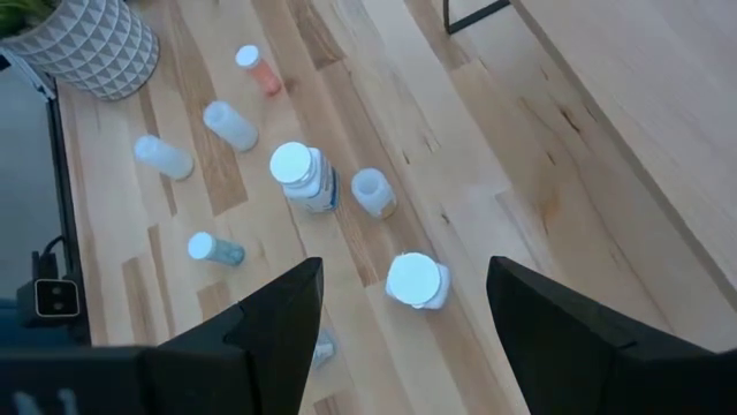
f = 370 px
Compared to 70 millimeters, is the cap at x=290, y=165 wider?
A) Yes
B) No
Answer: B)
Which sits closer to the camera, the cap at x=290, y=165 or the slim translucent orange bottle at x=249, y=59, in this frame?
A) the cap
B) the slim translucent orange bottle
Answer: A)
